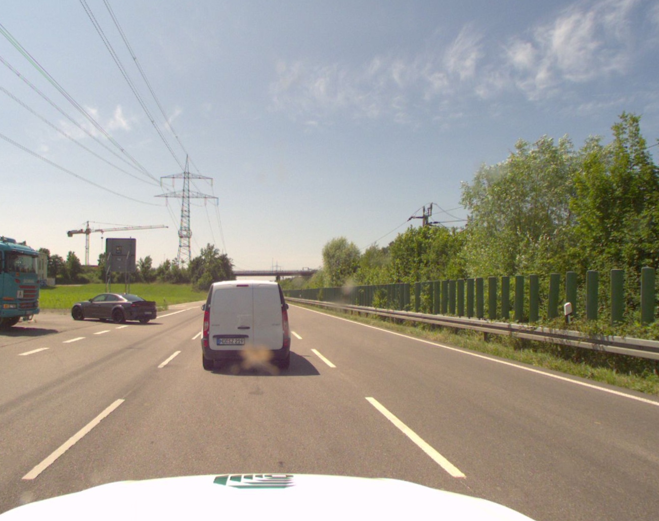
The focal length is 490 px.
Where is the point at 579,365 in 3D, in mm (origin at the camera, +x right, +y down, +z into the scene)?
(4664, 2019, 10253)

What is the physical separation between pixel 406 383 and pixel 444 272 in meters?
15.9

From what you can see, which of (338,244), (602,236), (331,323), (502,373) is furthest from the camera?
(338,244)

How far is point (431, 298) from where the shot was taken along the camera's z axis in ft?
63.9

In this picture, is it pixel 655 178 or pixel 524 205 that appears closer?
pixel 655 178

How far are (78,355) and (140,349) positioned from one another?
1.84m

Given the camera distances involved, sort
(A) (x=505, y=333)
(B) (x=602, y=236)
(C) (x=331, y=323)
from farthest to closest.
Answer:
(C) (x=331, y=323) → (B) (x=602, y=236) → (A) (x=505, y=333)

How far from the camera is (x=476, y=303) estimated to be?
15.4 m

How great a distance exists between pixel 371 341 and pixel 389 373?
623cm

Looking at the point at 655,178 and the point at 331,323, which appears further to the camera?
the point at 331,323

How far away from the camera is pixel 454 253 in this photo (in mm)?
24675

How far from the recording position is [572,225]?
60.4ft

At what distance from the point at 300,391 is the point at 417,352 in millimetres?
5868

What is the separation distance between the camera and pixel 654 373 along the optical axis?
8.99m

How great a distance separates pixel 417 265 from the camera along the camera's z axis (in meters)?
27.6

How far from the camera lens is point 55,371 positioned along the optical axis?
8767 millimetres

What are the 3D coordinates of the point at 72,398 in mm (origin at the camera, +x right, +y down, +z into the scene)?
(-3646, 1932, 6358)

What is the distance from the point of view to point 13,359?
1017 cm

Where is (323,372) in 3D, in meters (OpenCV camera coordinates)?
(-0.17, 2.07, 9.15)

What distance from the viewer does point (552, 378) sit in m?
8.97

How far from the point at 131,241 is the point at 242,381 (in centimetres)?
3046

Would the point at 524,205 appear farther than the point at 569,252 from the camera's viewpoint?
Yes

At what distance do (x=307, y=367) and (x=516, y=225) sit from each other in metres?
12.2
